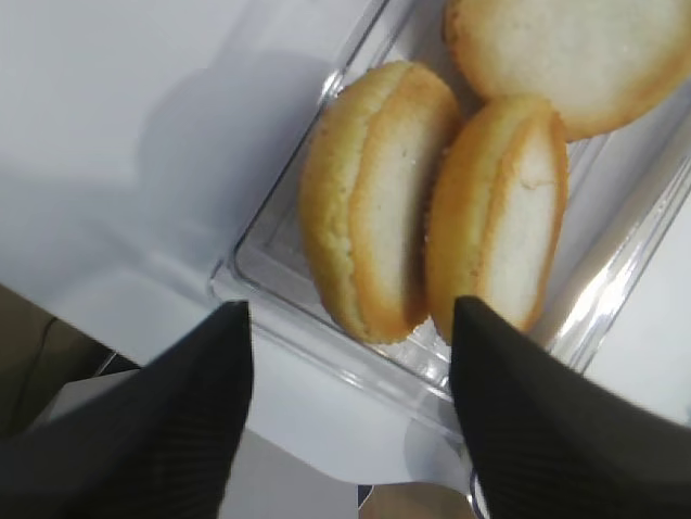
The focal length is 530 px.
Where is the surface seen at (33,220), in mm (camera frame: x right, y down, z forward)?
(-113, -14, 195)

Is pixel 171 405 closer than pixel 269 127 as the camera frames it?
Yes

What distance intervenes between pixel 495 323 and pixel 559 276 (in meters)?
0.162

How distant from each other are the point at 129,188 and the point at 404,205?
0.106 meters

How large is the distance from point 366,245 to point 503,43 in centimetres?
10.4

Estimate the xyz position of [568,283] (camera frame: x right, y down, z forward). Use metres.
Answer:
(0.102, 0.011, 0.246)

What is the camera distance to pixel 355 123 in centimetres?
14.4

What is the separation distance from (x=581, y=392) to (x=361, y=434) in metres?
0.173

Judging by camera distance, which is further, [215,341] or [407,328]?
[407,328]

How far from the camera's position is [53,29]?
0.614ft

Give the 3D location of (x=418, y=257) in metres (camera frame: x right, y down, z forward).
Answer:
(0.025, -0.001, 0.181)

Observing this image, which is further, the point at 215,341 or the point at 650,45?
the point at 650,45

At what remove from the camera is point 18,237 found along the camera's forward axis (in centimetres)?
19.4

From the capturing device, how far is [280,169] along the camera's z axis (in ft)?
0.700

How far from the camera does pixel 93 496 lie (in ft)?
0.169

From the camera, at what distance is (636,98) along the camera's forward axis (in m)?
0.206

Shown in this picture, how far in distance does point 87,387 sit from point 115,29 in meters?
0.895

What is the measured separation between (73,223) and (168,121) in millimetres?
52

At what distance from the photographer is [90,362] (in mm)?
1069

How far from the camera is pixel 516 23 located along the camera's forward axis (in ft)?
0.627

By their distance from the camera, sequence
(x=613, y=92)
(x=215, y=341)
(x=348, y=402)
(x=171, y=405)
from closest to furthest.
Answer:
(x=171, y=405) → (x=215, y=341) → (x=613, y=92) → (x=348, y=402)

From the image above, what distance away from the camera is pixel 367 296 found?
0.510 feet

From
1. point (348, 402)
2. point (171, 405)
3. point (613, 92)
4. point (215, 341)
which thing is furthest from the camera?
point (348, 402)
